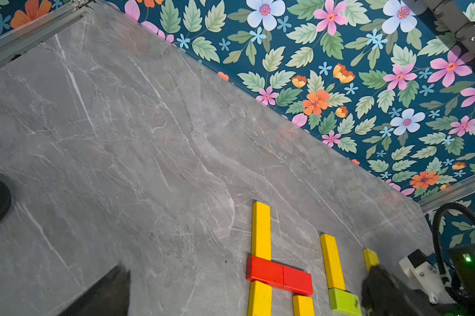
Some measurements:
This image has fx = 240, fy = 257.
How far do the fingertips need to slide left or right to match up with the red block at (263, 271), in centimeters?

Right 1.4 cm.

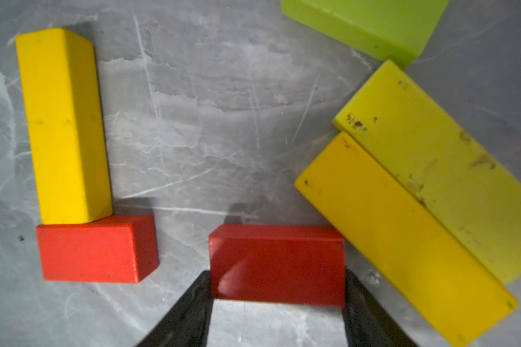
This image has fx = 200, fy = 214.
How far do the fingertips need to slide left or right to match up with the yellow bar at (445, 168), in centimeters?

Right 6.7 cm.

